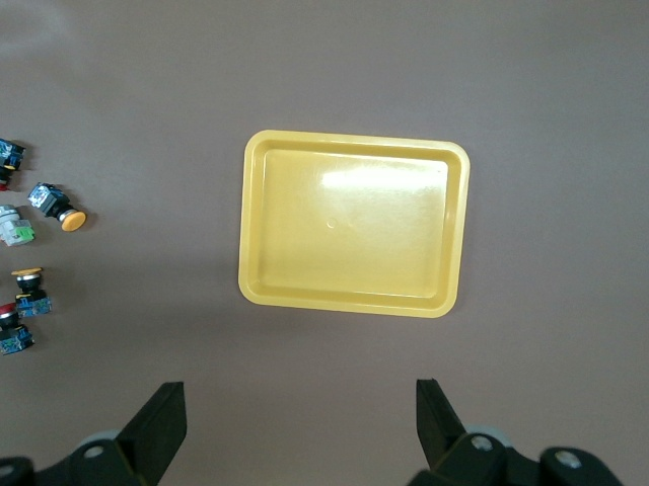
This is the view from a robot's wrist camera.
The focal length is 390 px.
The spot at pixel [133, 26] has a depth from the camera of 59.9 cm.
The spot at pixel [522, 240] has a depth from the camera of 60.0 cm.
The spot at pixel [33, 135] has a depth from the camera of 62.2 cm.
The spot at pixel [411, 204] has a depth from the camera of 60.3 cm.
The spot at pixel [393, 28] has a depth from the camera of 58.0 cm.
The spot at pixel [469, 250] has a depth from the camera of 60.5 cm.
